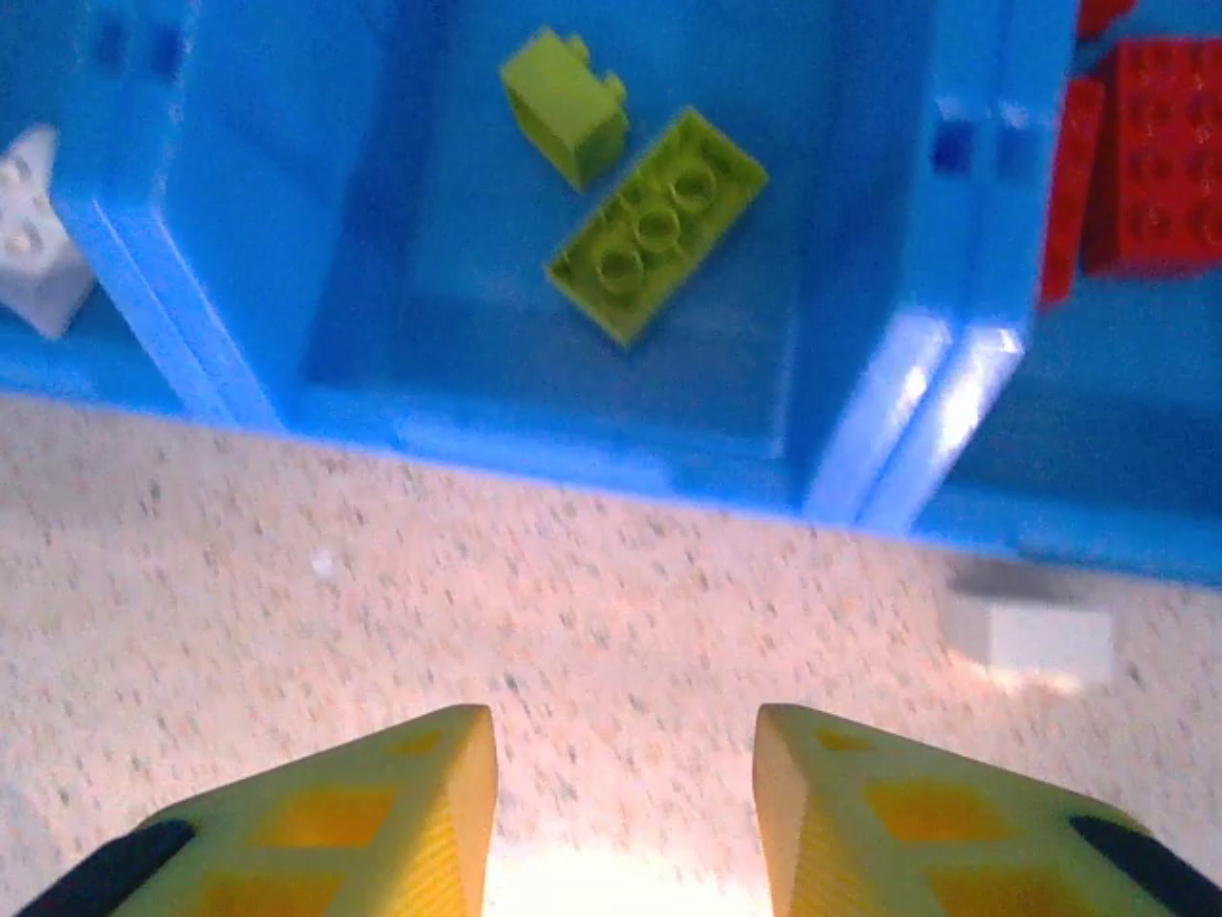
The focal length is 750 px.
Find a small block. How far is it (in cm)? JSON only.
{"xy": [566, 104], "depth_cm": 21.1}
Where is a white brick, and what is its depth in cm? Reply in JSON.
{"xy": [37, 230], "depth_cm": 23.2}
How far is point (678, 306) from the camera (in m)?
0.235
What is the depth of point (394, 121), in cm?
22.8
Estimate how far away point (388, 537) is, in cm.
24.2
